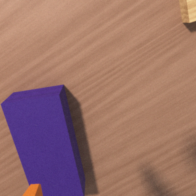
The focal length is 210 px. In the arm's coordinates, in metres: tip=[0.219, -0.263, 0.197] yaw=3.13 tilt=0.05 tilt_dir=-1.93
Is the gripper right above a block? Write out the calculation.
Block: pixel (46, 140)
Going straight down, the gripper lands at: (105, 86)
Error right in the image ≈ -0.067 m
Error up in the image ≈ -0.047 m
Image right, in the arm's axes = (cos(yaw), sin(yaw)) = (cos(3.13), sin(3.13)) = (-1.000, 0.012)
Image up, in the arm's axes = (-sin(yaw), cos(yaw)) = (-0.012, -1.000)
Move = error right × image right + error up × image up = -0.067 × (-1.000, 0.012) + (-0.047) × (-0.012, -1.000) = (0.068, 0.046) m
Target = tip + move = (0.219, -0.263) + (0.068, 0.046) = (0.287, -0.217) m
Length of the move = √(0.068² + 0.046²) = 0.082 m
Lined up (within 0.02 m)? 0.082 ≥ 0.02, so no
